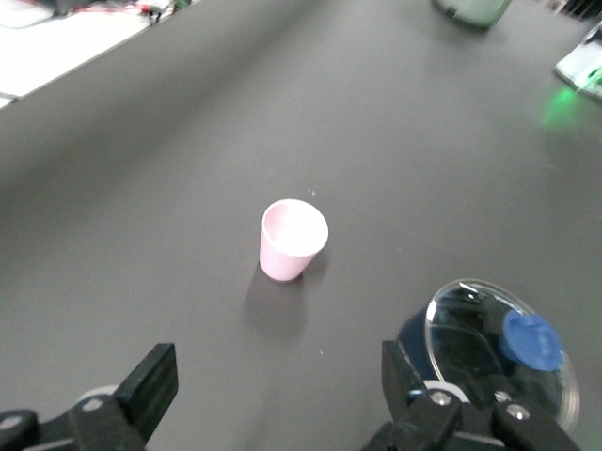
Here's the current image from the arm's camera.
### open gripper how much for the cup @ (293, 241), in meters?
0.071 m wide.

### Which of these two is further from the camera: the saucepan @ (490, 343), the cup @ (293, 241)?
The cup is the more distant one.

